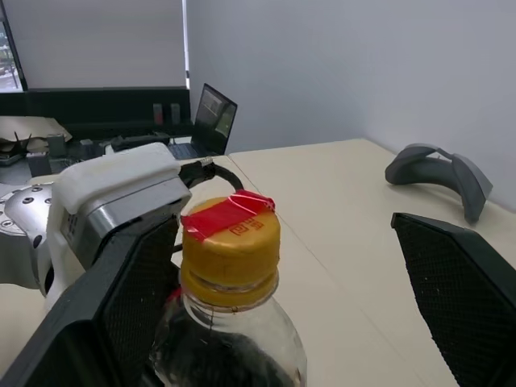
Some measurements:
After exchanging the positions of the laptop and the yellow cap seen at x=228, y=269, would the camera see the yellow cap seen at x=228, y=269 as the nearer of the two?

no

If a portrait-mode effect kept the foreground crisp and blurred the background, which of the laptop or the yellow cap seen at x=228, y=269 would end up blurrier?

the laptop

